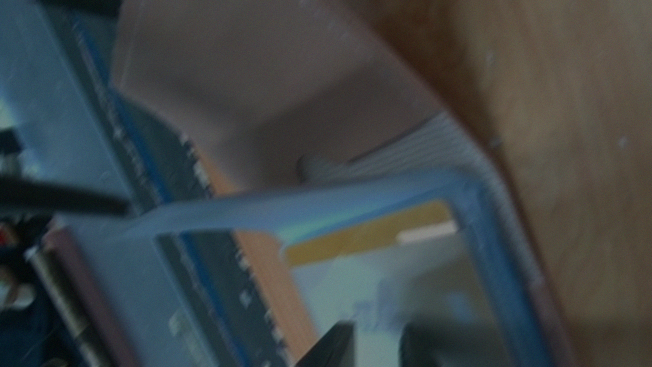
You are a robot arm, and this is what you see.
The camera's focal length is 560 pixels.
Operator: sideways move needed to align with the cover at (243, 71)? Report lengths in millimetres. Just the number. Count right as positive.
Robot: -29
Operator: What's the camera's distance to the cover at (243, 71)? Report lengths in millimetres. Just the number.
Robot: 125
